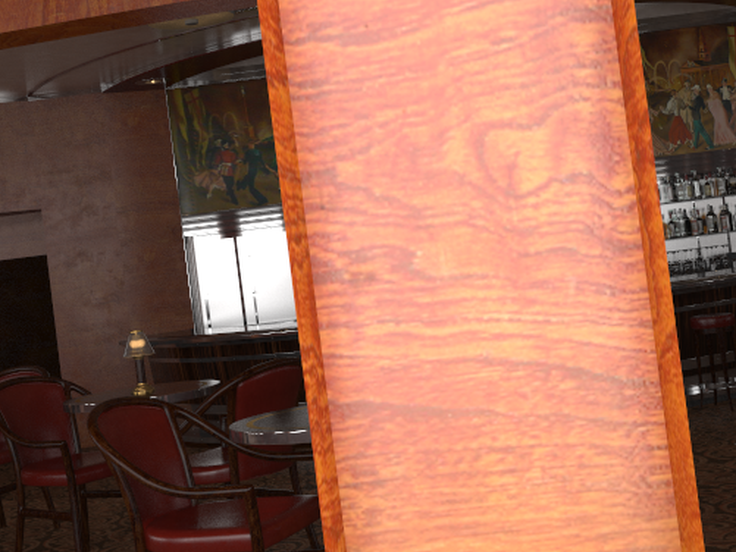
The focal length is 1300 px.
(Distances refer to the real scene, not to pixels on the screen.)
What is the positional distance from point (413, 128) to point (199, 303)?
12177 millimetres

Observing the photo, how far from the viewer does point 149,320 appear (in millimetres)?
13235

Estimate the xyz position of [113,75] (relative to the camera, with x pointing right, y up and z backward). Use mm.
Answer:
(-2460, 1940, -12488)

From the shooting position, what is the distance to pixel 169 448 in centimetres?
408

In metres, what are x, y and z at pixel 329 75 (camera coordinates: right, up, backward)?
(-0.05, 0.26, -1.67)

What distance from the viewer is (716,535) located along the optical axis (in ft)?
15.7

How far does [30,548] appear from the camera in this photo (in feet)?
19.9

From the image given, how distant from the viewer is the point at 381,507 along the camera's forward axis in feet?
5.49

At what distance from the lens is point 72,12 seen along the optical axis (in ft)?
14.0

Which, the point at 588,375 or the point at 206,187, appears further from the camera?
the point at 206,187

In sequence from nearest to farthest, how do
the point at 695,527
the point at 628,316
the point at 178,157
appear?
the point at 695,527, the point at 628,316, the point at 178,157

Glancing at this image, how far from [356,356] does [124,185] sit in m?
11.8

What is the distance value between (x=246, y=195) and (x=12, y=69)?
2961 millimetres

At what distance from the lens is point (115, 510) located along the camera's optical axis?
6.82m

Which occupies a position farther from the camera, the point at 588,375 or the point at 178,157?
the point at 178,157

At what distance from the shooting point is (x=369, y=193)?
5.46 feet

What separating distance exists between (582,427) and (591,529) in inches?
5.0

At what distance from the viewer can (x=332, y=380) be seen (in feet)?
5.49

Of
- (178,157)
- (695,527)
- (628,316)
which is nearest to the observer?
(695,527)

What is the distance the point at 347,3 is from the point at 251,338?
9592 mm

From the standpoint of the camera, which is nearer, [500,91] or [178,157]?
[500,91]

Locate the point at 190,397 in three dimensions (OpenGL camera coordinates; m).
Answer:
(-0.69, -0.47, -5.08)

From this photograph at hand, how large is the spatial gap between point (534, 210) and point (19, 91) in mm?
11804
